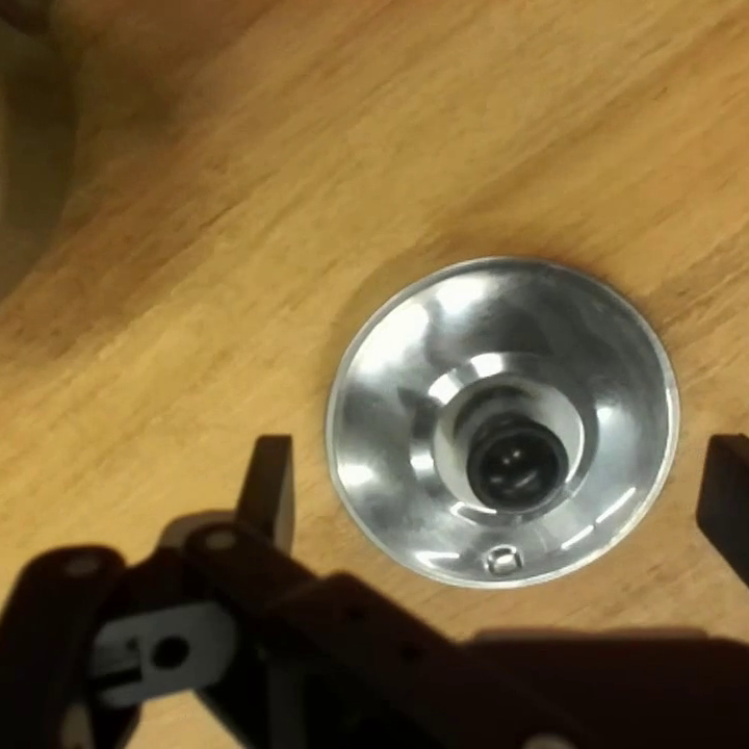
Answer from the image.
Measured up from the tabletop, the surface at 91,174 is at 0.000m.
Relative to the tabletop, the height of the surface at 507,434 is 0.028m.
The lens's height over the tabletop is 0.202m.
